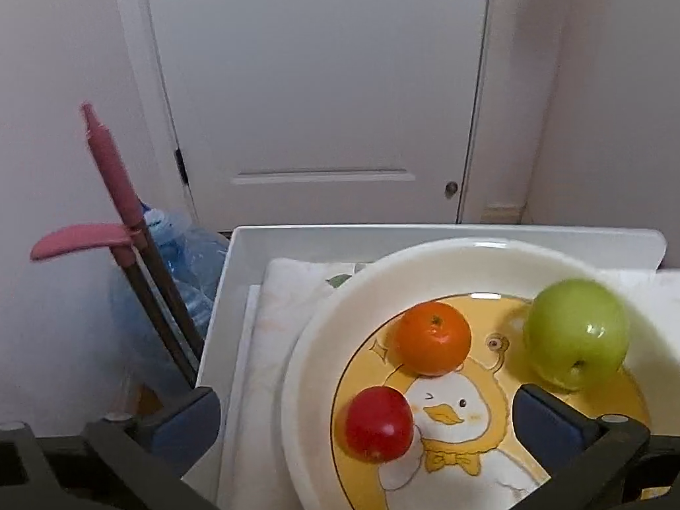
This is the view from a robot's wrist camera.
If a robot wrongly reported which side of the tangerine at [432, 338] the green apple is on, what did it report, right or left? Left
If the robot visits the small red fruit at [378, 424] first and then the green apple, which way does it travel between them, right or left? Right
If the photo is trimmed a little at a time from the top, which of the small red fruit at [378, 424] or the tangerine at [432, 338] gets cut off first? The tangerine
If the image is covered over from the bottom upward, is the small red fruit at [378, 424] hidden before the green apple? Yes
